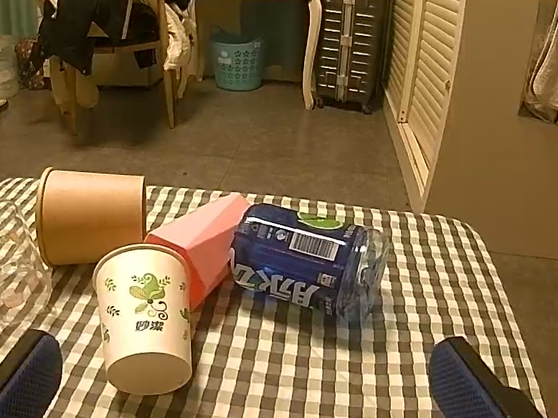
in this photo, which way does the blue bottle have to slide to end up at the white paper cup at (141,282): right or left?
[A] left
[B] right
A
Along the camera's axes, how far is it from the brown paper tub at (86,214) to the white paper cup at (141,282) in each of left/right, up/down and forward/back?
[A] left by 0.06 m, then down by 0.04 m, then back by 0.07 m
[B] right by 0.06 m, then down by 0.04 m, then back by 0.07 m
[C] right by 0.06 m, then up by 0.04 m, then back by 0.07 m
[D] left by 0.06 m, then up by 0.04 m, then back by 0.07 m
B
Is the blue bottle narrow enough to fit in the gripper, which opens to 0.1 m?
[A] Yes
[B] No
A
